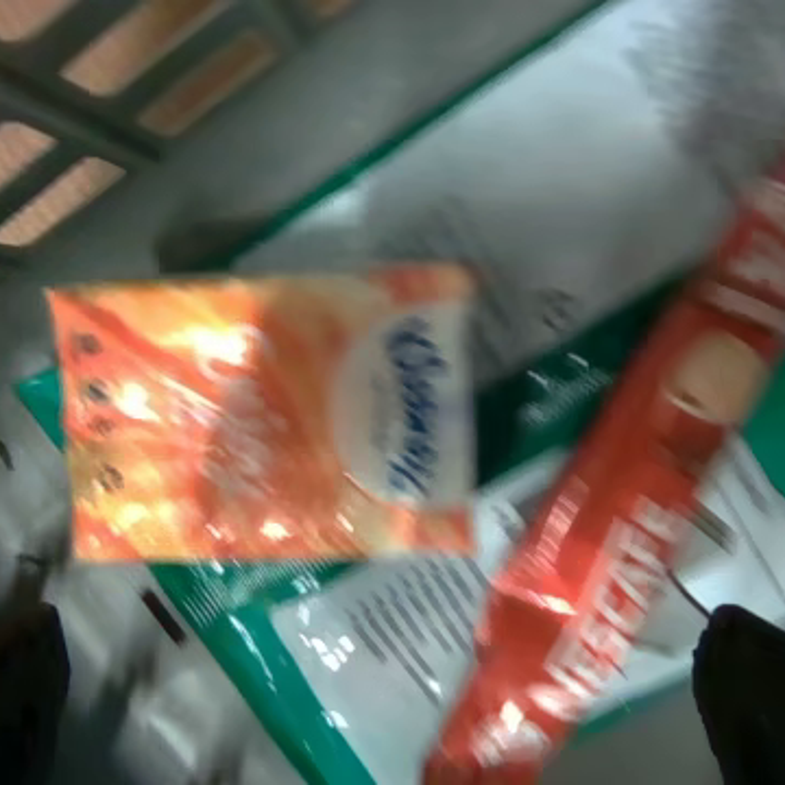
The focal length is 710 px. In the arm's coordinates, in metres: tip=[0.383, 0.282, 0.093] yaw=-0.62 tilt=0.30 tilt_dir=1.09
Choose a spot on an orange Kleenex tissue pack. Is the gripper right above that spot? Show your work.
Orange Kleenex tissue pack: at (269, 426)
Going straight down, the gripper lands at: (375, 553)
Error right in the picture ≈ -0.018 m
Error up in the picture ≈ 0.022 m
Picture right, in the arm's axes = (cos(yaw), sin(yaw)) = (cos(-0.62), sin(-0.62)) = (0.814, -0.581)
Picture up, in the arm's axes = (-sin(yaw), cos(yaw)) = (0.581, 0.814)
Move = error right × picture right + error up × picture up = -0.018 × (0.814, -0.581) + 0.022 × (0.581, 0.814) = (-0.002, 0.028) m
New position = tip + move = (0.383, 0.282) + (-0.002, 0.028) = (0.381, 0.310) m
Length of the move = √((-0.002)² + 0.028²) = 0.028 m
Lined up (within 0.02 m)? 0.028 ≥ 0.02, so no
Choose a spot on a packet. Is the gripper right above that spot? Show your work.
Packet: at (578, 581)
Going straight down, the gripper lands at: (375, 553)
Error right in the picture ≈ 0.041 m
Error up in the picture ≈ -0.010 m
Picture right, in the arm's axes = (cos(yaw), sin(yaw)) = (cos(-0.62), sin(-0.62)) = (0.814, -0.581)
Picture up, in the arm's axes = (-sin(yaw), cos(yaw)) = (0.581, 0.814)
Move = error right × picture right + error up × picture up = 0.041 × (0.814, -0.581) + (-0.010) × (0.581, 0.814) = (0.028, -0.032) m
New position = tip + move = (0.383, 0.282) + (0.028, -0.032) = (0.411, 0.250) m
Length of the move = √(0.028² + (-0.032)²) = 0.043 m
Lined up (within 0.02 m)? 0.043 ≥ 0.02, so no
